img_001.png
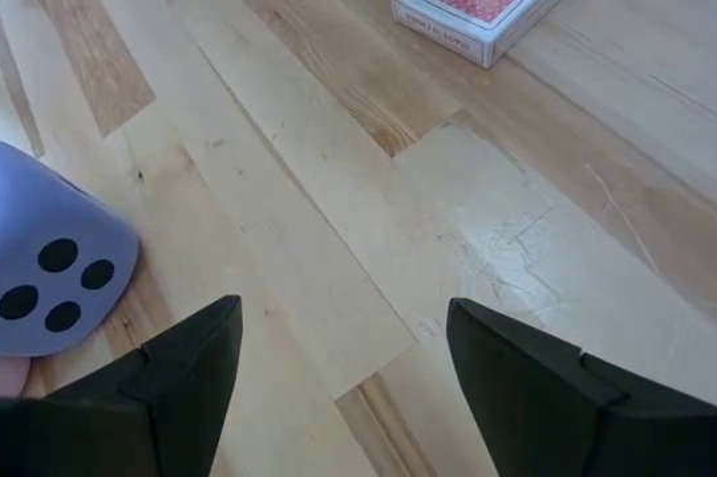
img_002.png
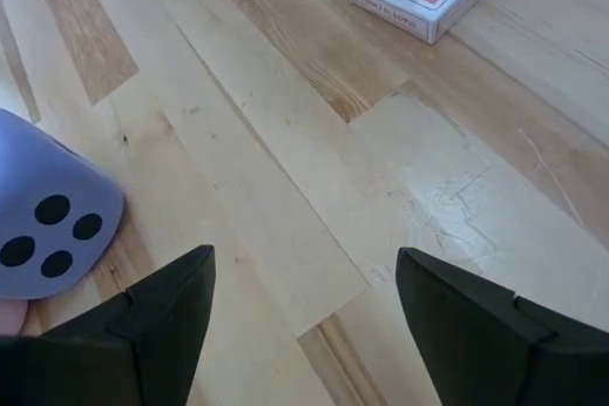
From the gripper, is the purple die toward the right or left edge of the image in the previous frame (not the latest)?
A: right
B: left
B: left
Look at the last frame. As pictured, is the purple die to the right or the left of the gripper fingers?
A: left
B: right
A: left
